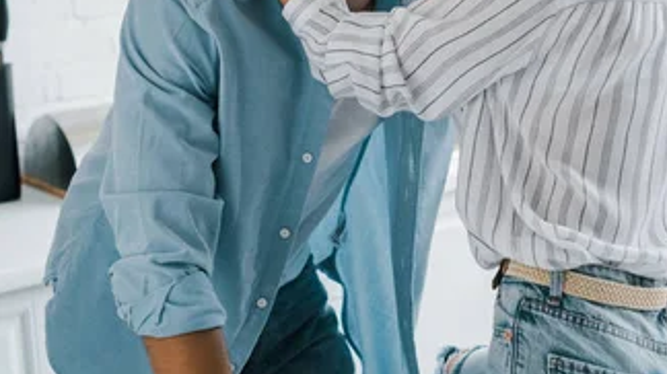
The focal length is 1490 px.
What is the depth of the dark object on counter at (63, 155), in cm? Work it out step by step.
Edges: (101, 105), (51, 195)
True size ≈ 17.8 cm
Size in the image = √((101 − 51)² + (195 − 105)²) = 103 px
Depth = focal length × true size / size in the image = 1490 × 17.8 / 103 = 257.5 cm
